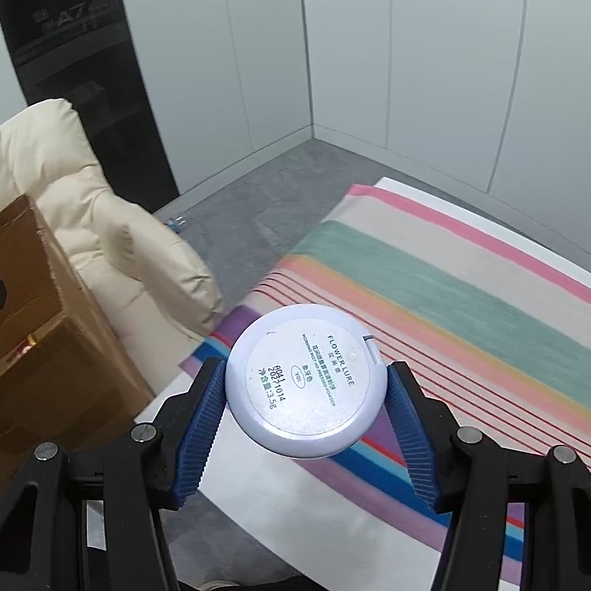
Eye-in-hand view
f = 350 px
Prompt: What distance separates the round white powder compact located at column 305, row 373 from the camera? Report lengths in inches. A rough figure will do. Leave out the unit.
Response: 4

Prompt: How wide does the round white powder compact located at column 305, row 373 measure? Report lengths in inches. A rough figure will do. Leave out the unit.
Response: 2

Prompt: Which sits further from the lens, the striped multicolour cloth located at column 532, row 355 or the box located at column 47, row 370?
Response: striped multicolour cloth

